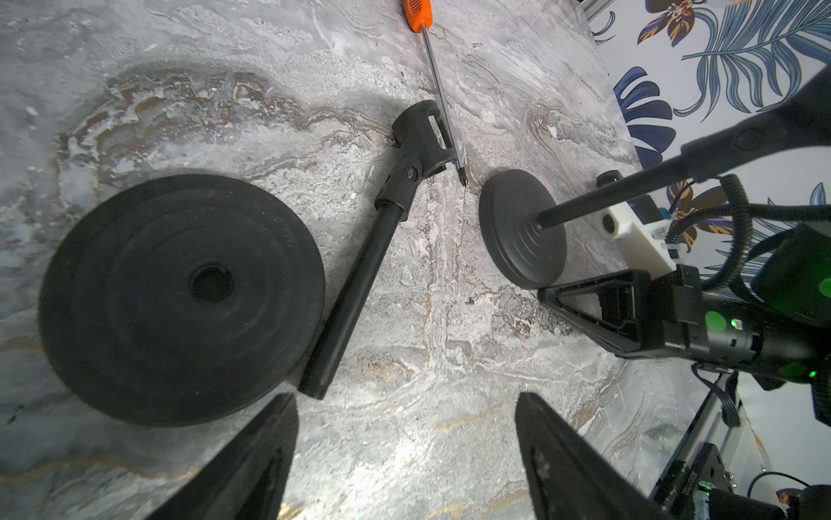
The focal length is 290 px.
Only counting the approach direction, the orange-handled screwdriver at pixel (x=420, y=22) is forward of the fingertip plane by 267 mm.
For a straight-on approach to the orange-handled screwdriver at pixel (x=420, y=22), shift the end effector 10 mm right and 139 mm up.
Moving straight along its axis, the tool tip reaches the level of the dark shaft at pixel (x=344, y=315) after 67 mm.
